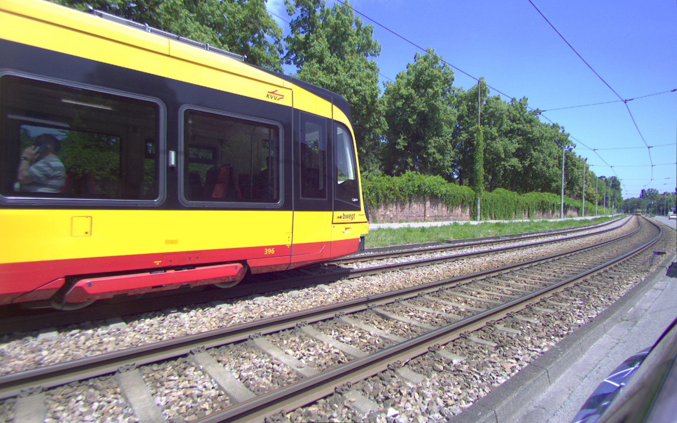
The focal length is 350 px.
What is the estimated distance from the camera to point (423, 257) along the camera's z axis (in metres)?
10.5

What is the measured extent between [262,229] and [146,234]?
1560 mm

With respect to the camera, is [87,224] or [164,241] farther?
[164,241]

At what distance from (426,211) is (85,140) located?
25.0 meters

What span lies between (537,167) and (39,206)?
50.2 m

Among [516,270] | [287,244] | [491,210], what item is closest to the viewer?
[287,244]

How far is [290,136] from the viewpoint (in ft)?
18.1

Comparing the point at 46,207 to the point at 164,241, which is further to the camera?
the point at 164,241

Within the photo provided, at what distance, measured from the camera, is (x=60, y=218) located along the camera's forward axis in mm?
3681

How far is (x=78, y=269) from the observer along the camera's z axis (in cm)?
377

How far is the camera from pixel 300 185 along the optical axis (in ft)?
18.4

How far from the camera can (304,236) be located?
565 centimetres

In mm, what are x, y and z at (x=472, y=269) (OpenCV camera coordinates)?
(3368, 1436, 8492)

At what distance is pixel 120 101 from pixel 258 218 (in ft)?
7.26

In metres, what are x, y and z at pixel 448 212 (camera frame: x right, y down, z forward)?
(9.61, 0.39, 29.30)

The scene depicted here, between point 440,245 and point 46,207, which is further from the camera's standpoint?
point 440,245

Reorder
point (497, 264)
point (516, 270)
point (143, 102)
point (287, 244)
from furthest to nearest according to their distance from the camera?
point (497, 264)
point (516, 270)
point (287, 244)
point (143, 102)

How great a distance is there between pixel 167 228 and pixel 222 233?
71 cm

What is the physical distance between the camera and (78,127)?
226 inches

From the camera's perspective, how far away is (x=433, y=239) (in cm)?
1347

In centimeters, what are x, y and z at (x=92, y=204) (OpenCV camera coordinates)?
(-263, -3, 382)

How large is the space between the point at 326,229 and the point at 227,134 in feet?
9.60

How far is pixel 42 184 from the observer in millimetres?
3556
